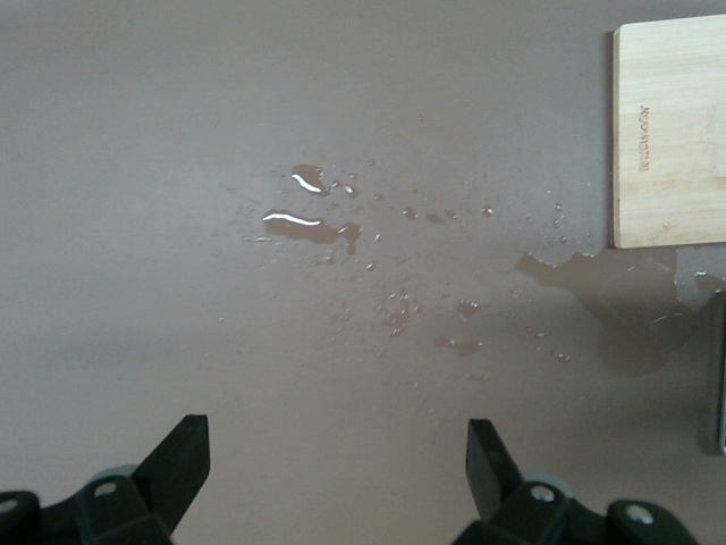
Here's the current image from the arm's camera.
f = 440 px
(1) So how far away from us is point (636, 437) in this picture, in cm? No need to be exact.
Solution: Around 54 cm.
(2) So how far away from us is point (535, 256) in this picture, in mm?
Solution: Around 515 mm.
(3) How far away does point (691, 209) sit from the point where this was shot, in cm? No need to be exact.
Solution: Around 49 cm.
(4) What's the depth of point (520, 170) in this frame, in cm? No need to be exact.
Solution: Around 50 cm.
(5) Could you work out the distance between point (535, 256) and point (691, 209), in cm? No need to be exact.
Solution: Around 17 cm.
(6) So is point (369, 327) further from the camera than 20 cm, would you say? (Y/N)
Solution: Y.
